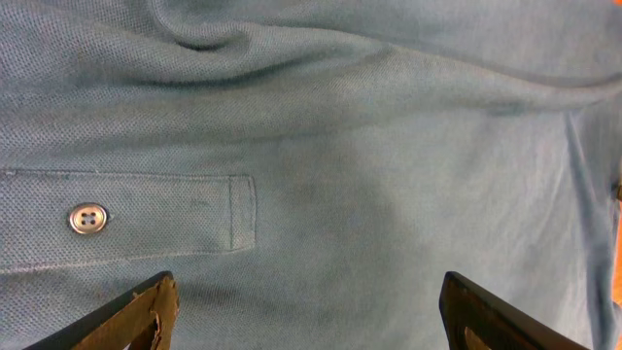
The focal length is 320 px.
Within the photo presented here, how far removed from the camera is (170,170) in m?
0.141

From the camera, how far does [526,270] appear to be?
29.9 cm

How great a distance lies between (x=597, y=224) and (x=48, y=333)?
514 mm

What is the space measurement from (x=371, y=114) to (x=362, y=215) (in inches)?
2.48

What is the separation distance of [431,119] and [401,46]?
0.055 m

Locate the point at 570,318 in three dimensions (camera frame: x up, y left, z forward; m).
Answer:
(-0.160, -0.290, 0.351)

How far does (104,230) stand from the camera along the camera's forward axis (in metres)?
0.129

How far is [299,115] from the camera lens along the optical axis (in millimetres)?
172

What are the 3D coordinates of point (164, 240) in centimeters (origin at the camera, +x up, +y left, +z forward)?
(-2.9, 6.6, 14.1)

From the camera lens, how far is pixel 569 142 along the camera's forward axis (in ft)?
1.086

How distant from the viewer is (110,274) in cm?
13.1

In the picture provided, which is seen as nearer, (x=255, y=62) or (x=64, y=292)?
(x=64, y=292)

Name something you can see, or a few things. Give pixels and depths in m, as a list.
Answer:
- small round four-hole button (87, 219): 0.126 m
- stitched placket (146, 210): 0.136 m

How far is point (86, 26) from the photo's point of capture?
4.85 inches

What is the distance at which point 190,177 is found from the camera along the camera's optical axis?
14.5cm

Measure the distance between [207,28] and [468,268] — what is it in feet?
0.821

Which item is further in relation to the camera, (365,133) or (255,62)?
(365,133)

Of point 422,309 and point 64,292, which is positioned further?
point 422,309
